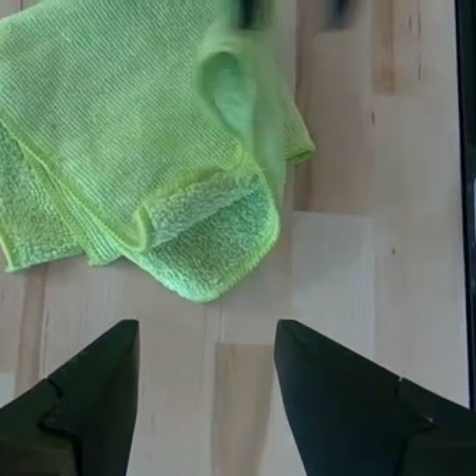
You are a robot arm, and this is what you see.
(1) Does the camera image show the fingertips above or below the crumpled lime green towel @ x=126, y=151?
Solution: Below.
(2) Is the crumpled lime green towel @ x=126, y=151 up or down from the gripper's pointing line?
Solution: up
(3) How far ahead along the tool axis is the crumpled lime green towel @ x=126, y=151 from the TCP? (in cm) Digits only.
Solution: 13.6
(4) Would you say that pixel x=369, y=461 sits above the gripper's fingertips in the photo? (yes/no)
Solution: No.
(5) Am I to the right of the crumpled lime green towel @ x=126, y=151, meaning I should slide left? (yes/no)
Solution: Yes.
